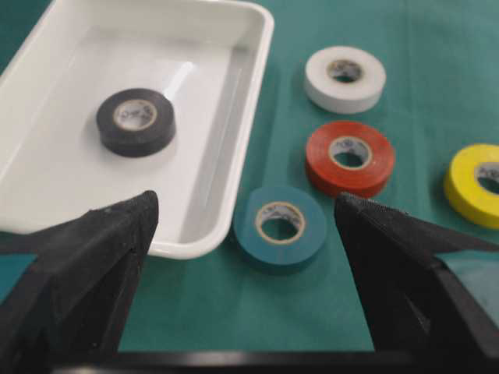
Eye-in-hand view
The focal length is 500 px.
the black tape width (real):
6.4 cm
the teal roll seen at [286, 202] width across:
6.8 cm
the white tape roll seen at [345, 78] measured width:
7.5 cm
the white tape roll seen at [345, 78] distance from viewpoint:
48.8 cm
